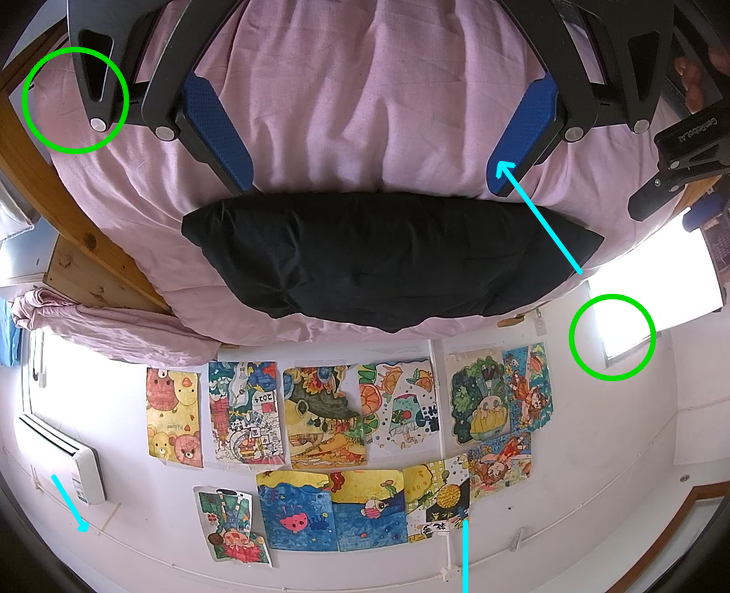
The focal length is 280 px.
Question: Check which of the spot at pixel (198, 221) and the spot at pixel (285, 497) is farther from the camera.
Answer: The spot at pixel (285, 497)

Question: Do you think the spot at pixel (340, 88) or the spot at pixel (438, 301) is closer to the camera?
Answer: The spot at pixel (340, 88)

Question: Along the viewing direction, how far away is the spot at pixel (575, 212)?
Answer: Approx. 29.4 centimetres

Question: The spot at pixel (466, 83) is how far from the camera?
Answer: Approx. 17.6 centimetres

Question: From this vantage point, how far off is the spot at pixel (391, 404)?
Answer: Approx. 88.5 centimetres

